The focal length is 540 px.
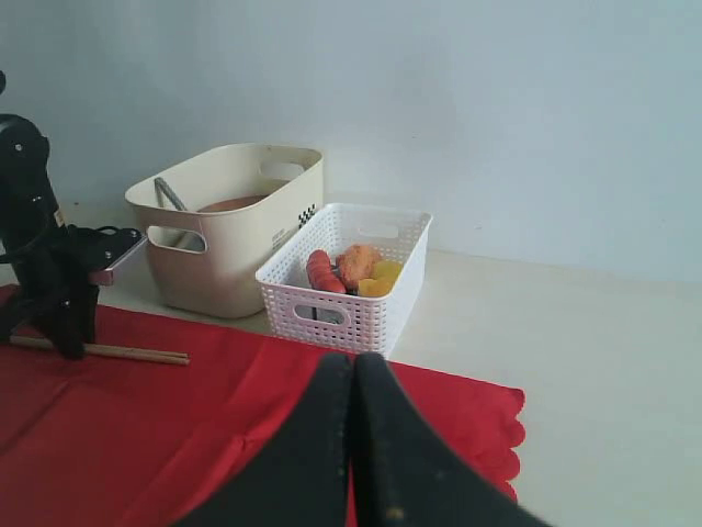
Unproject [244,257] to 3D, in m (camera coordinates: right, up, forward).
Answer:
(-0.117, -0.018, 0.602)

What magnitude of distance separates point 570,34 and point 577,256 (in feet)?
0.910

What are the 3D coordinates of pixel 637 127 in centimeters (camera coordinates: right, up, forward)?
(32.2, 12.7, 60.9)

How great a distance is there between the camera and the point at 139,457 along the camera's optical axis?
0.461 metres

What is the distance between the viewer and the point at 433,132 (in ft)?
2.305

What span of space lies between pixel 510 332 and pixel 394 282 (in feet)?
0.472

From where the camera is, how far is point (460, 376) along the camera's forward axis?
0.540 meters

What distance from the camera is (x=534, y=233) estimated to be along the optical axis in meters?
0.718

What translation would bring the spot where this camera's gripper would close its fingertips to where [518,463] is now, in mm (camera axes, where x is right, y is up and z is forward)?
(135, -145, 319)

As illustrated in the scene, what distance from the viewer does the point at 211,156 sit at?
0.776 m

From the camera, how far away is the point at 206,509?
2.49 inches

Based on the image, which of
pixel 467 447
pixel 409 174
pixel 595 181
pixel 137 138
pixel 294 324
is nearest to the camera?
pixel 467 447

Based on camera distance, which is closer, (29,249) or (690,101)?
(29,249)

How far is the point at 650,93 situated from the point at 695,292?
0.813 ft

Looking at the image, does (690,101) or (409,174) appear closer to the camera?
(690,101)

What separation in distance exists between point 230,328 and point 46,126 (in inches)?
24.95

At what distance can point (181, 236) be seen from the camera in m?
0.647

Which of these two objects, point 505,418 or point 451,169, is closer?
point 505,418

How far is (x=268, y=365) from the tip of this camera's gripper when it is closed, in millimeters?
446

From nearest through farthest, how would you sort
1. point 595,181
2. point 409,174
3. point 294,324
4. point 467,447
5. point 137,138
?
1. point 467,447
2. point 294,324
3. point 595,181
4. point 409,174
5. point 137,138

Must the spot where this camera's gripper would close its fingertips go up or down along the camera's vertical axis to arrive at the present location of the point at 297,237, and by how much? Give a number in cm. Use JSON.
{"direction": "up", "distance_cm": 3.8}

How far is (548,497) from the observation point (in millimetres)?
415

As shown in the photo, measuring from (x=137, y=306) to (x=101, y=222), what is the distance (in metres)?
0.335

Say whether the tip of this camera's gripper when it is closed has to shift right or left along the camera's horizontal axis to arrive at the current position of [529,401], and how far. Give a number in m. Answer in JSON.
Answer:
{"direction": "right", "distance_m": 0.166}

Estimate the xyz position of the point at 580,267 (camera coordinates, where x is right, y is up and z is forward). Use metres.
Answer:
(0.305, -0.034, 0.716)

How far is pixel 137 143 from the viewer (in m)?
0.913

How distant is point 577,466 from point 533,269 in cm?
32.1
